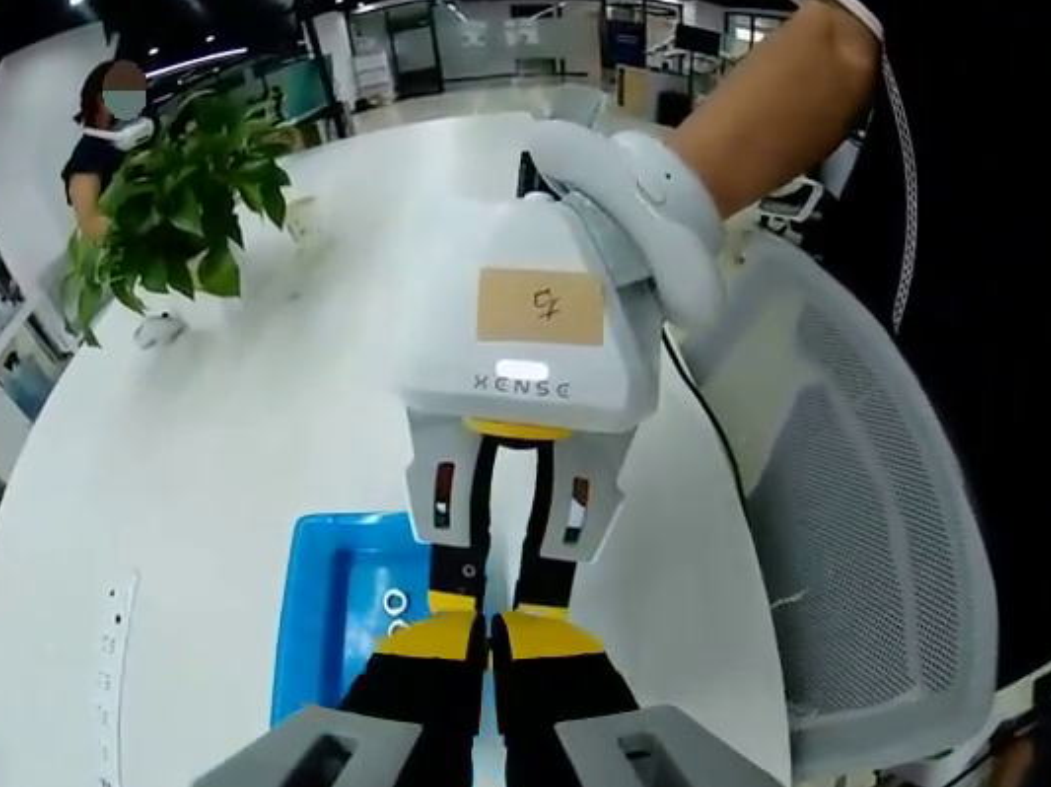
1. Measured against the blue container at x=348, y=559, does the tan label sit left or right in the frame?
Right
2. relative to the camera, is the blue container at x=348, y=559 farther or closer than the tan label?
Farther
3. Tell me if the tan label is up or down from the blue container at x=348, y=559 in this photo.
Up
